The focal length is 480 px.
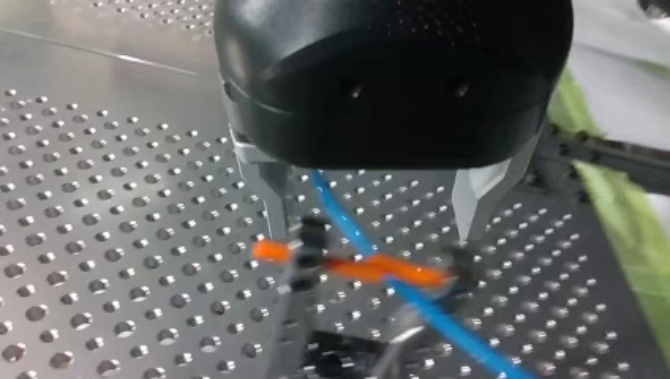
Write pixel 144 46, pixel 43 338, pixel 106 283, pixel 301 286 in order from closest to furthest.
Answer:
pixel 301 286
pixel 43 338
pixel 106 283
pixel 144 46

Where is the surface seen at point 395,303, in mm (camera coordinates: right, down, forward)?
(31, 57, 272)

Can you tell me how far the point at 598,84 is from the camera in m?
0.54

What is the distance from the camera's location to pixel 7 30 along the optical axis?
36.4 centimetres

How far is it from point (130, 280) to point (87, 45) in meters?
0.23

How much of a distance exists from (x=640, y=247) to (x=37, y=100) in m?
0.44

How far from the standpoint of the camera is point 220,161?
12.59 inches

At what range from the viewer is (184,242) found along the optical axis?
0.883 feet

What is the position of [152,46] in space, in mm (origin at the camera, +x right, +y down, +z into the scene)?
(-153, -129, 392)

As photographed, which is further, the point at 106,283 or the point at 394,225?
the point at 394,225

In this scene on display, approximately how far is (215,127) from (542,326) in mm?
251

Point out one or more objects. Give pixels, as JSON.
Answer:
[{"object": "thin blue cable", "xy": [348, 228]}]

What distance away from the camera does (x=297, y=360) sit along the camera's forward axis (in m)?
0.10

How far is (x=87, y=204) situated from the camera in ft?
0.89

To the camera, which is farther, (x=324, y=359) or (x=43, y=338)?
(x=43, y=338)

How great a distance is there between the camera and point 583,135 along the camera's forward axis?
0.45m

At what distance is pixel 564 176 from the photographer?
0.40 m

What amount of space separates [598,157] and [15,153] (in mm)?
445
